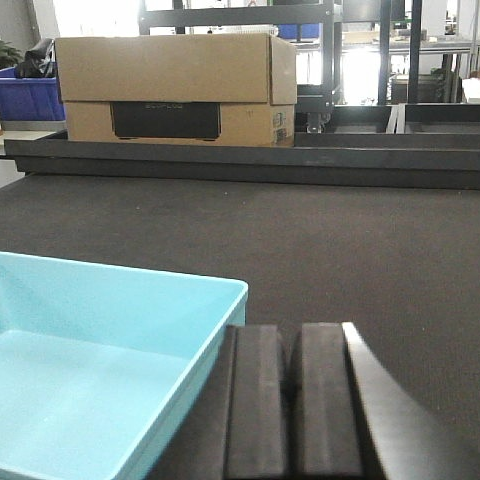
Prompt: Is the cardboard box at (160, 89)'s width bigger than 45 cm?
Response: no

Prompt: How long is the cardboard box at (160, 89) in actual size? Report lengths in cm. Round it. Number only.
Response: 53

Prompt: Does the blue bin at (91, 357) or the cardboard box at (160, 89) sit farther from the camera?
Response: cardboard box

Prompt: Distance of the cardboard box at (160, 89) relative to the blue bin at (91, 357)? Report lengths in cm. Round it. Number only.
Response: 68

